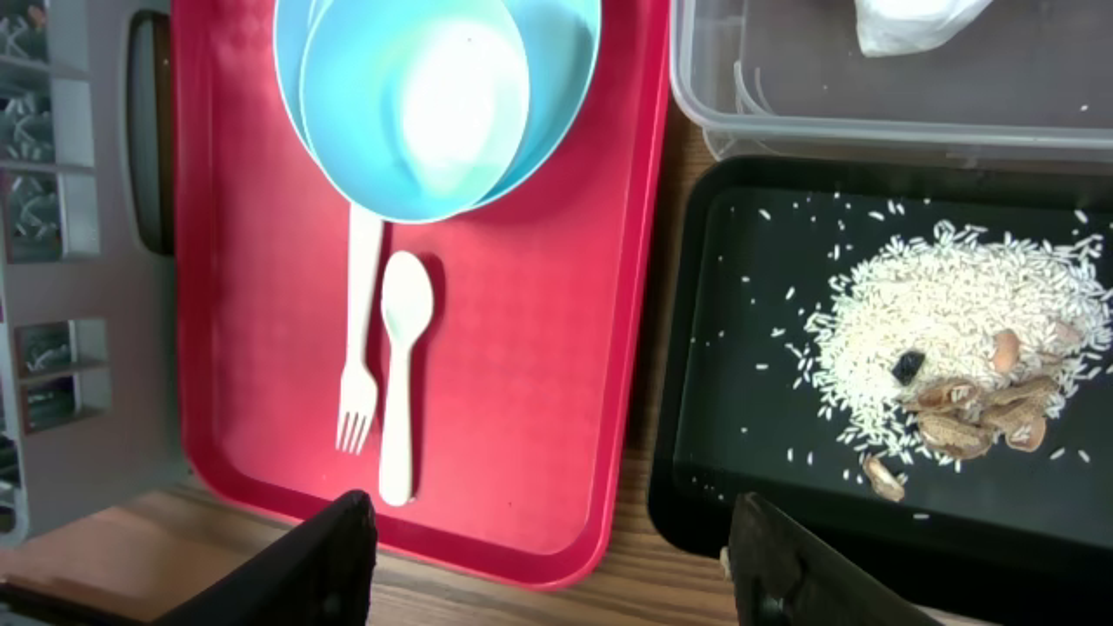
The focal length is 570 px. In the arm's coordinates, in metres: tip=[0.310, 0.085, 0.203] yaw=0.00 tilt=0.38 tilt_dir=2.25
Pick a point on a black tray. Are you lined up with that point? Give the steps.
Black tray: at (766, 433)
Spot straight below the gripper: (651, 327)
Gap right in the picture ≈ 0.060 m
Gap up in the picture ≈ -0.052 m
Picture right, in the arm's axes = (cos(yaw), sin(yaw)) = (cos(0.00), sin(0.00)) = (1.000, 0.000)
Picture up, in the arm's axes = (-sin(yaw), cos(yaw)) = (0.000, 1.000)
Move = gap right · picture right + gap up · picture up = 0.060 · (1.000, 0.000) + (-0.052) · (0.000, 1.000) = (0.060, -0.052) m
Goal = tip + move = (0.310, 0.085) + (0.060, -0.052) = (0.370, 0.033) m
Distance to move = √(0.060² + (-0.052)²) = 0.079 m
Lined up (within 0.02 m)? 0.079 ≥ 0.02, so no
